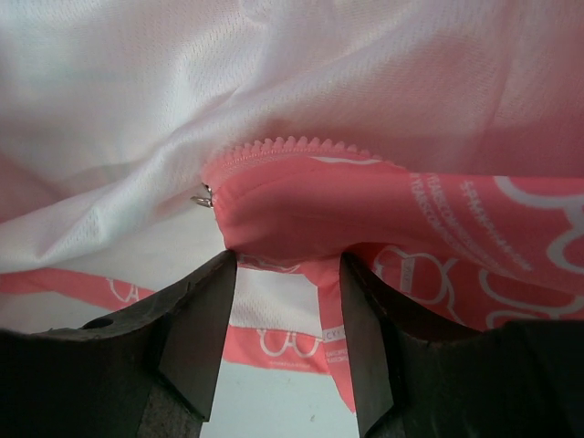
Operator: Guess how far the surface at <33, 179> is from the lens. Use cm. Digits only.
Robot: 18.5
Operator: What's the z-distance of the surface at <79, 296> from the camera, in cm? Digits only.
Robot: 22.6
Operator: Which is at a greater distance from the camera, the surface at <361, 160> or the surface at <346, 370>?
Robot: surface at <346, 370>
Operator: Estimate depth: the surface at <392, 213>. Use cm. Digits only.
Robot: 9.8
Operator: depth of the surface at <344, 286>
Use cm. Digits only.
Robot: 13.1
